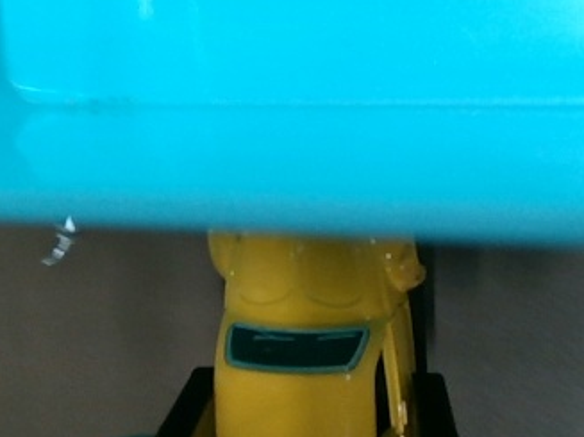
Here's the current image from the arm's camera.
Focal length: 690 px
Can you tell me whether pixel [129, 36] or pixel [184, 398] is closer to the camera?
pixel [184, 398]
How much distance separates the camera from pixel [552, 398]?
17.2 cm
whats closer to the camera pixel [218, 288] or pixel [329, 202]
pixel [329, 202]
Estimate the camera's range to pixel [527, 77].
15.9 cm
